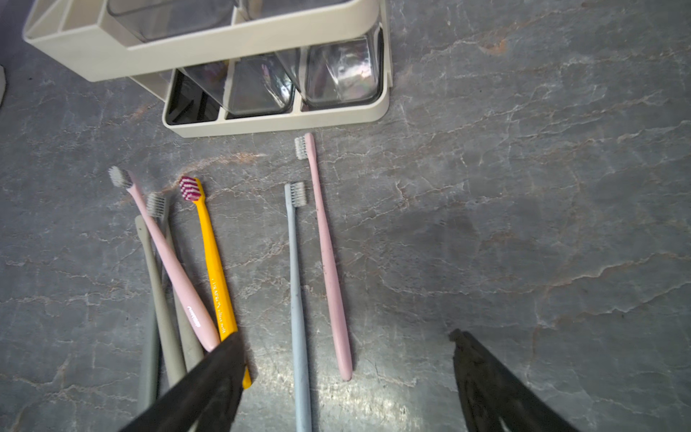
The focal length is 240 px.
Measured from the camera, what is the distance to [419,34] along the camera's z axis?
22.2 centimetres

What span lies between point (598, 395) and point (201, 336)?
273 millimetres

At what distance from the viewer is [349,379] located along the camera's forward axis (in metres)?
0.166

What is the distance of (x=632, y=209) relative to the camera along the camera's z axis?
15.7 centimetres

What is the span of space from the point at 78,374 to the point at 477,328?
1.161 ft

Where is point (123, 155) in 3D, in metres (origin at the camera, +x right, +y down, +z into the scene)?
(-0.258, -0.058, 0.279)

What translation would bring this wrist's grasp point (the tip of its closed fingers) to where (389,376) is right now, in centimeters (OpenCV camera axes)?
(2.9, 5.8, 7.4)

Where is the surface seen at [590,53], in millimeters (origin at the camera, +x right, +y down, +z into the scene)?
(185, -111, 184)

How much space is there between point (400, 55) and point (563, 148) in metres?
0.148

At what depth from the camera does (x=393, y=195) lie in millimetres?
196

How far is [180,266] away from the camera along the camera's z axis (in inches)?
8.47

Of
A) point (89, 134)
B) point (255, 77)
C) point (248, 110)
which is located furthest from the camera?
point (89, 134)

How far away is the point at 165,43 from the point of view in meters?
0.148

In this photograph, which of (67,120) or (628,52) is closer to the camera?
(628,52)

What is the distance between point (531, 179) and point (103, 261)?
40.1 cm

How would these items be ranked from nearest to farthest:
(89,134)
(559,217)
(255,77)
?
(559,217) → (255,77) → (89,134)

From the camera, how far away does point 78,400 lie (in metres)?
0.222

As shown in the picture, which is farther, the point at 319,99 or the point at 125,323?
the point at 125,323

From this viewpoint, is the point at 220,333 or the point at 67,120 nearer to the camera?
the point at 220,333

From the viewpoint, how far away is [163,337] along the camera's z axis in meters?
0.201

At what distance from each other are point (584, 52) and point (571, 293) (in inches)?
6.66

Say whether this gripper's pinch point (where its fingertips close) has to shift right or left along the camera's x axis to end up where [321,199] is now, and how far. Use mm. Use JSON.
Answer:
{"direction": "left", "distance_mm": 22}

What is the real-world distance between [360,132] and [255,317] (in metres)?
0.172

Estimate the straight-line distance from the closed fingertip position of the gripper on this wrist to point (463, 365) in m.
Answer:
0.044

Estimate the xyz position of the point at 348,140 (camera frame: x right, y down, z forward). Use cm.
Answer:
(0.1, -5.7, 21.5)

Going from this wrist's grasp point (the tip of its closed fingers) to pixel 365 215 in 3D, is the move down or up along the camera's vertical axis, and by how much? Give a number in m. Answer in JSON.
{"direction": "up", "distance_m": 0.047}

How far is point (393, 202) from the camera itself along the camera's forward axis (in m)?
0.194
